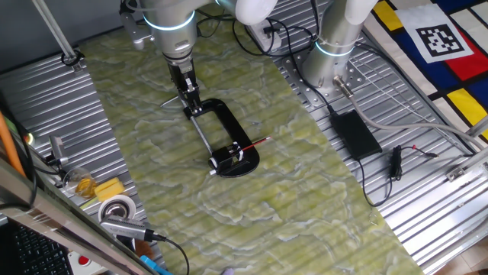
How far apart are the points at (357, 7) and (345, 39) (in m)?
0.13
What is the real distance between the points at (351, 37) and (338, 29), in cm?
5.5
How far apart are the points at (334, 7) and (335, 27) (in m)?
0.06
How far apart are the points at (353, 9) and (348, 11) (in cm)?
1.8
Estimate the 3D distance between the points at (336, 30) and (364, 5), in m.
0.11
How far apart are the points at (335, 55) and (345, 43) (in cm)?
5.6
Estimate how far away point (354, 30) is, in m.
0.99
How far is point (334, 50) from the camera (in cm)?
105.9
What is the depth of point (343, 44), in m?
1.04
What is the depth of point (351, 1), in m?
0.88
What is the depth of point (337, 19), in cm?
96.7
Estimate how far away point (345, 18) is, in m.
0.95
